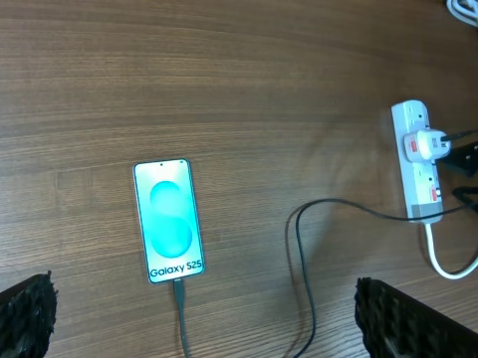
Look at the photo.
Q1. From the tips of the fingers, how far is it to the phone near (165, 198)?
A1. 0.309 m

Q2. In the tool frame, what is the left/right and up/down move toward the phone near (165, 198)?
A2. left 0.057 m, down 0.124 m

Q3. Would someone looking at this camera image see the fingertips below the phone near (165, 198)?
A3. yes

